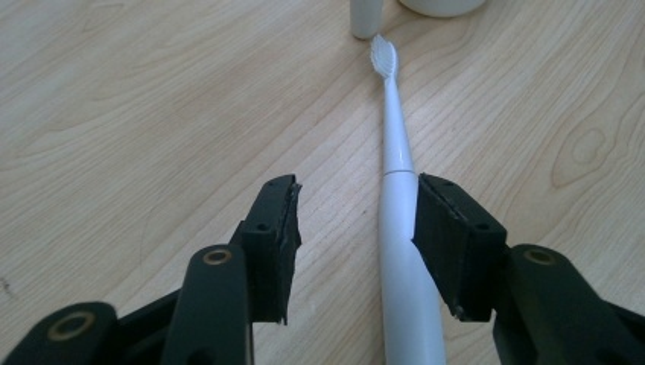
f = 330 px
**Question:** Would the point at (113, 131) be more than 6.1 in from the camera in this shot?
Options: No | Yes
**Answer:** Yes

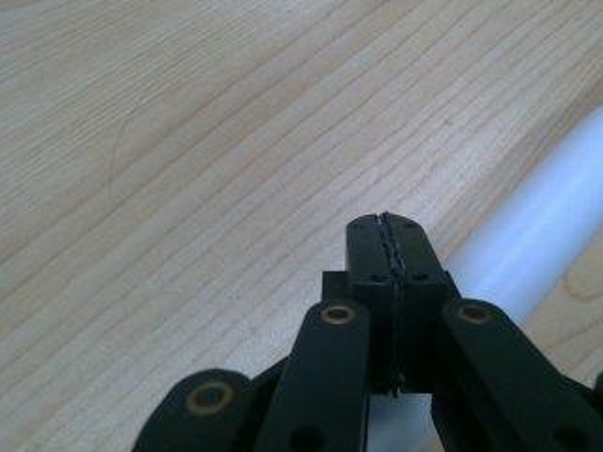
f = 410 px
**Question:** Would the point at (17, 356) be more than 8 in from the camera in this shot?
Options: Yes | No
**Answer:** No

